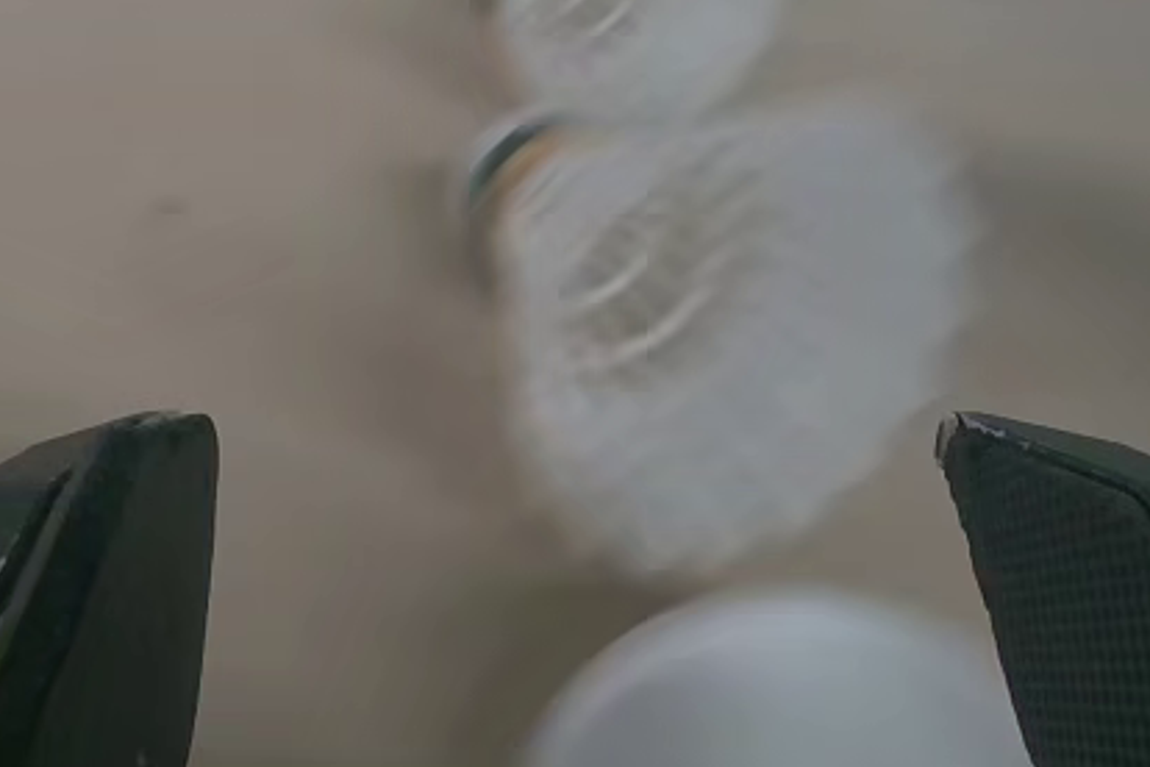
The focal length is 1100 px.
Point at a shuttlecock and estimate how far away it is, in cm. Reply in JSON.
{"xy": [731, 293], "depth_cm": 15.9}
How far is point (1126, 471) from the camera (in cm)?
8.0
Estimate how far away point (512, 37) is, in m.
0.242
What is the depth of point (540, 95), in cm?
23.9
